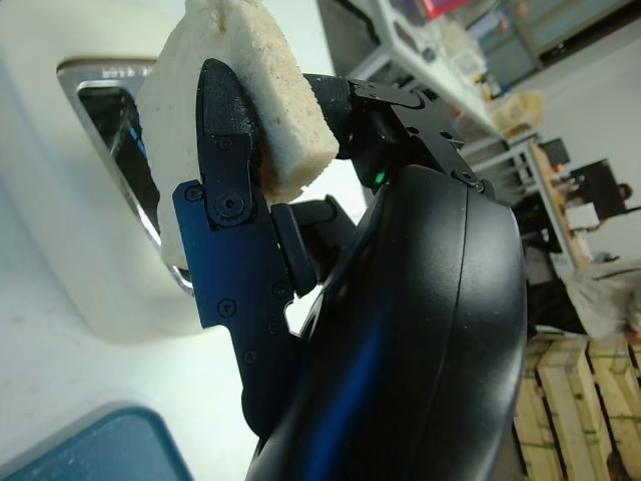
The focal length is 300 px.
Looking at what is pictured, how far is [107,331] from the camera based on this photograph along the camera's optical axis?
275mm

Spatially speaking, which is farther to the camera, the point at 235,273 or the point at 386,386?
the point at 235,273

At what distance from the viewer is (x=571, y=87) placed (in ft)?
10.398

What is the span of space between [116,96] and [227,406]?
0.319 m

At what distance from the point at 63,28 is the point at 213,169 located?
0.195m

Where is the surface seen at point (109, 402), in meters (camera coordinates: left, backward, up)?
(0.179, -0.266, -0.149)

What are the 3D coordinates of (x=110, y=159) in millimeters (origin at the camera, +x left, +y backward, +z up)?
(120, -181, 46)

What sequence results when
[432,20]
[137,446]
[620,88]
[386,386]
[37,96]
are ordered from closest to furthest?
1. [386,386]
2. [37,96]
3. [137,446]
4. [432,20]
5. [620,88]

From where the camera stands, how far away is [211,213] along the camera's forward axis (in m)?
0.075

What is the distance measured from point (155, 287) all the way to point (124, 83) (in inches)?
5.38

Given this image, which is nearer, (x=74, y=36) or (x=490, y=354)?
(x=490, y=354)

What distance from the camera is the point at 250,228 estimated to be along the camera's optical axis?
76 mm

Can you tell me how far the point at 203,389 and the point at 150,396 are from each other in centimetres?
5.4

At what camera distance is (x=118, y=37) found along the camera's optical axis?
20.1 centimetres

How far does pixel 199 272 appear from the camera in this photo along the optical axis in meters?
0.073

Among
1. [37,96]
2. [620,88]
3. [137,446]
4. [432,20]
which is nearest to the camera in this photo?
[37,96]

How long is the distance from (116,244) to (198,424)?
0.783ft

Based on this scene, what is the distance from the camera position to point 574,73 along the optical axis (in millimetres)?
3126

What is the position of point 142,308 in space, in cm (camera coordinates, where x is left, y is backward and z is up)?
(9.8, -17.7, -4.3)

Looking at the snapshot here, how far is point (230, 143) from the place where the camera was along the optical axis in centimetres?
8.0

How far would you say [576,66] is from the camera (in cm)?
310.5

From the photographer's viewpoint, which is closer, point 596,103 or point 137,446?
point 137,446

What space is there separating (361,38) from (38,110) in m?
2.420
